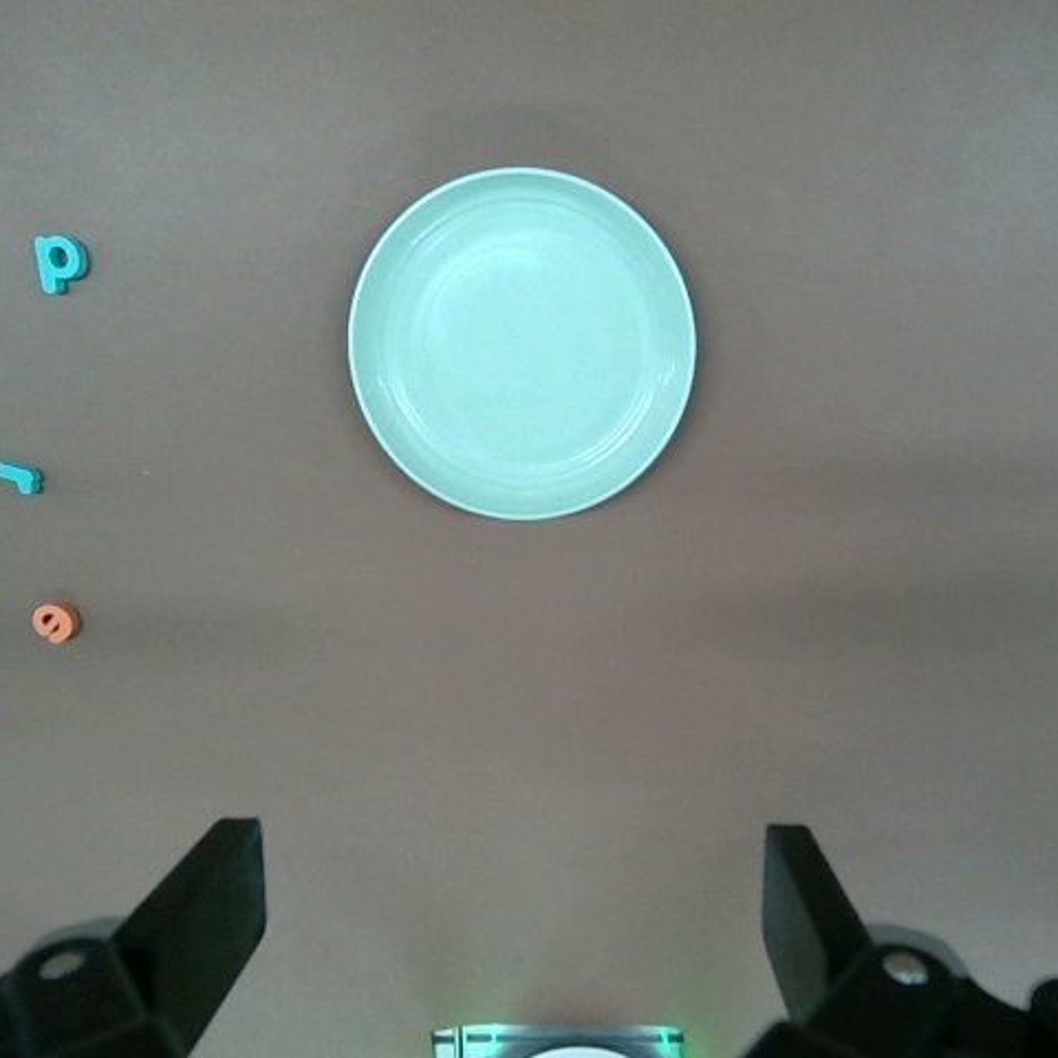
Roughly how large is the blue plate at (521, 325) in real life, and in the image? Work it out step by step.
Actual size ~ 19.8 cm
Edges: (521, 168), (521, 519)
Apparent size = 519 - 168 = 351 px
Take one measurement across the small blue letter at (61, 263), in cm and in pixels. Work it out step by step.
Actual size ~ 3.1 cm
Edges: (61, 236), (61, 292)
Apparent size = 292 - 236 = 56 px
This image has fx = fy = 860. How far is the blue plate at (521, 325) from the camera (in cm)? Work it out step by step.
Distance from the camera = focal length * actual size / apparent size = 860 * 19.8 / 351 = 48.5 cm
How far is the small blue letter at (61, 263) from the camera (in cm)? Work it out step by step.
Distance from the camera = focal length * actual size / apparent size = 860 * 3.1 / 56 = 47.6 cm
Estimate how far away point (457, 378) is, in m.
0.512
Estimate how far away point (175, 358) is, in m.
0.514
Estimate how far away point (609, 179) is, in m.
0.485
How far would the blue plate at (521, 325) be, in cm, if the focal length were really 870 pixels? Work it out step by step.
Distance from the camera = focal length * actual size / apparent size = 870 * 19.8 / 351 = 49.1 cm
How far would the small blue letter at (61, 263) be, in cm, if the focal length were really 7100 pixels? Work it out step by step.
Distance from the camera = focal length * actual size / apparent size = 7100 * 3.1 / 56 = 393.0 cm
